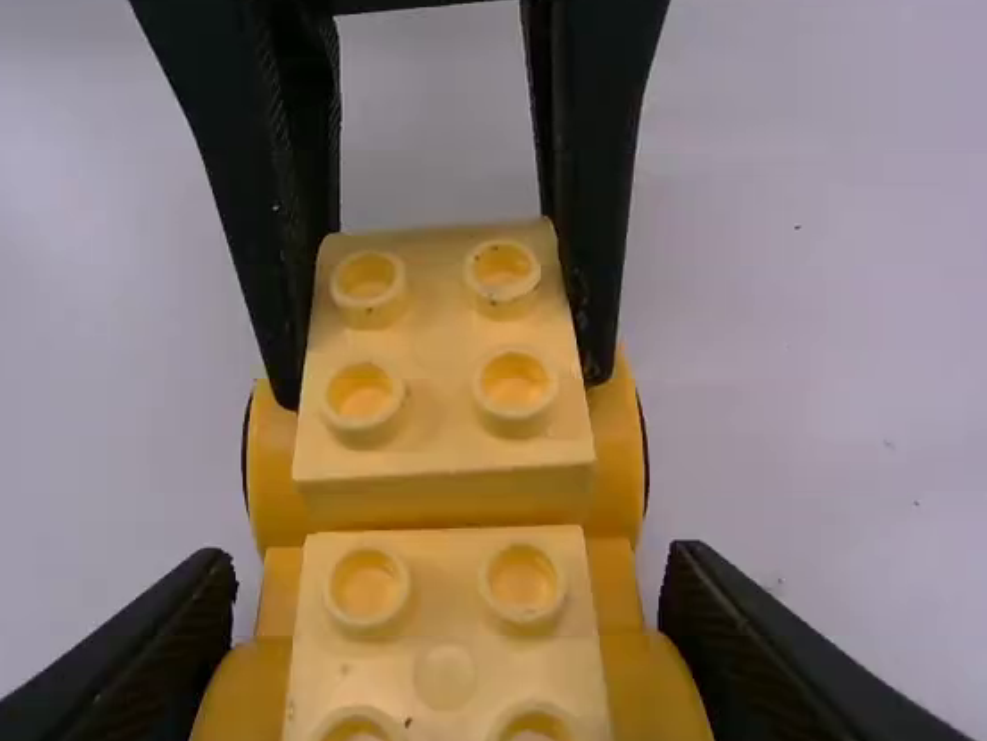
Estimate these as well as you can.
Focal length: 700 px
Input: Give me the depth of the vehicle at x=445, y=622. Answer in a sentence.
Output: Looking through the camera, the vehicle at x=445, y=622 is about 6.8 centimeters away.
